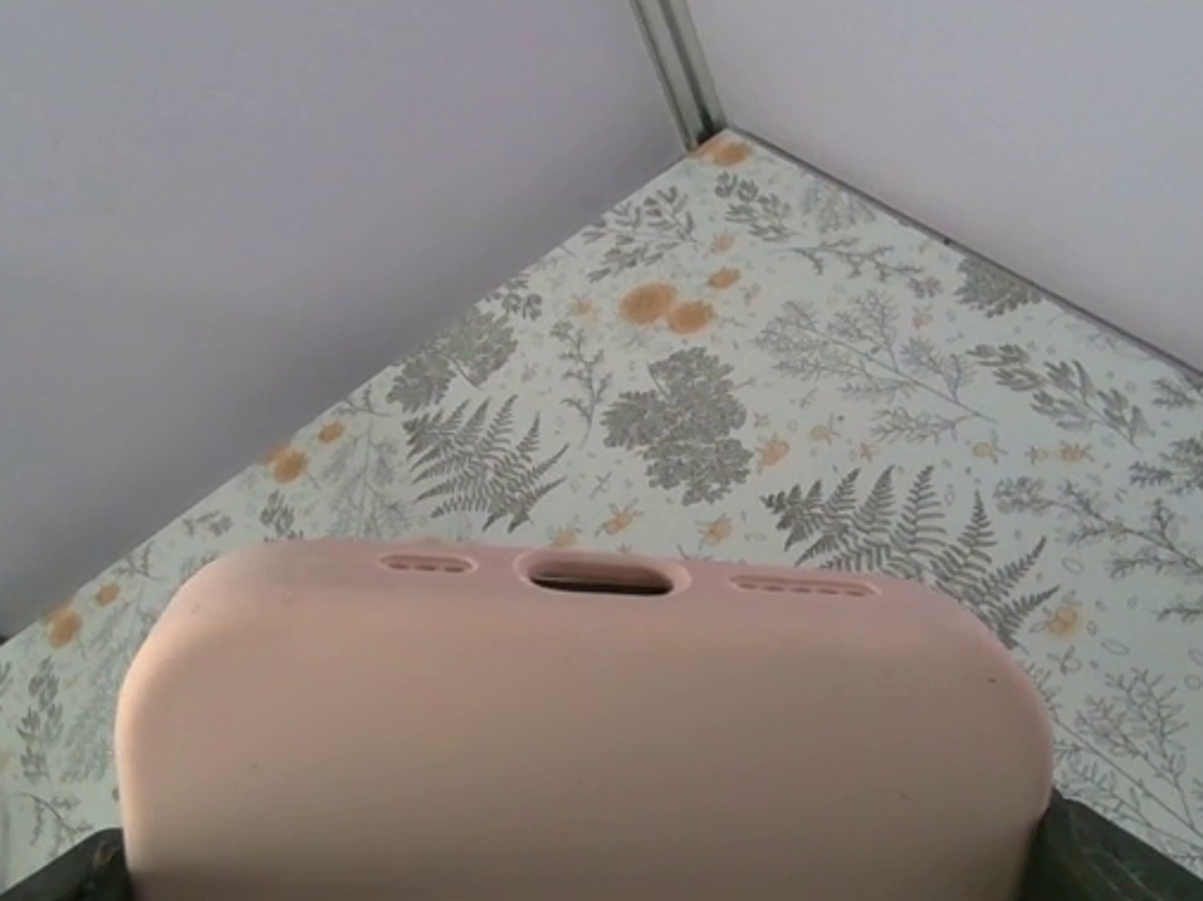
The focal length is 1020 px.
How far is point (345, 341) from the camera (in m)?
0.827
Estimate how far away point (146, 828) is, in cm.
7.9
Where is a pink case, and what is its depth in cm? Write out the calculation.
Pixel: (464, 766)
Edges: (124, 808), (1042, 808)
Size in pixels = 1042 - 124 = 918 px
True size ~ 7.3 cm
Distance from the camera = focal length * true size / size in pixels = 1020 * 7.3 / 918 = 8.1 cm
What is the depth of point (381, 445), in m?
0.728
